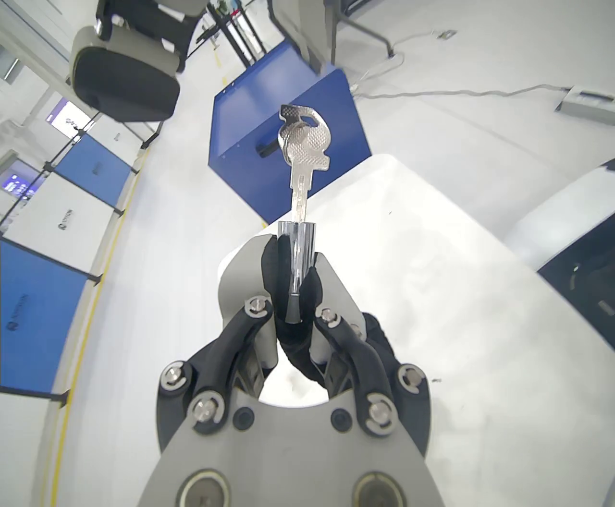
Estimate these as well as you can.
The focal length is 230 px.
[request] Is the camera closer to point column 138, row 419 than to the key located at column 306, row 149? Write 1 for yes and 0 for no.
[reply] 0
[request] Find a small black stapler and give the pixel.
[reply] Not in view
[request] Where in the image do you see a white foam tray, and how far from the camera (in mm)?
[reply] No white foam tray in view
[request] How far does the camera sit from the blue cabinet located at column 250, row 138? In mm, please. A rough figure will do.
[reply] 588mm
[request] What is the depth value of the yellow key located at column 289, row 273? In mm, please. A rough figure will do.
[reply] No yellow key in this image
